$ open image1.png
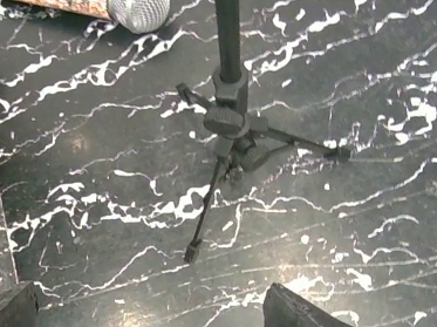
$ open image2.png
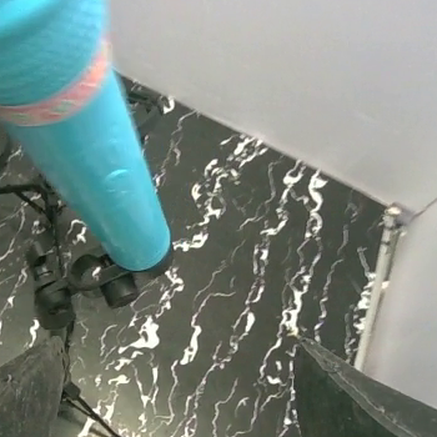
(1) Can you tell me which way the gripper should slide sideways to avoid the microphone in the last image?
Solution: right
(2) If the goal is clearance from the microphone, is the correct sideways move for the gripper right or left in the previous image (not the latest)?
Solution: right
